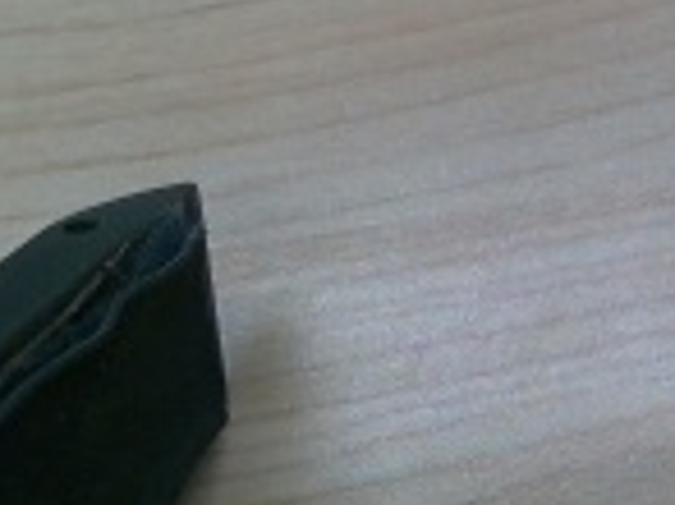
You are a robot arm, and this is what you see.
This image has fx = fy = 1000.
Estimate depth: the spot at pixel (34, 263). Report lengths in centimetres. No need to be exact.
8 cm.
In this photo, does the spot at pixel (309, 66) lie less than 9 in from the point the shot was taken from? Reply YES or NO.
YES.
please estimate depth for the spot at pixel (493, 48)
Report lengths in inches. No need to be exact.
4 in.
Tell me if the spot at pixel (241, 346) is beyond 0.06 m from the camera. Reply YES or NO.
YES.
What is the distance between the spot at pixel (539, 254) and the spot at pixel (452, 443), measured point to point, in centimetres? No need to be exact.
2 cm.
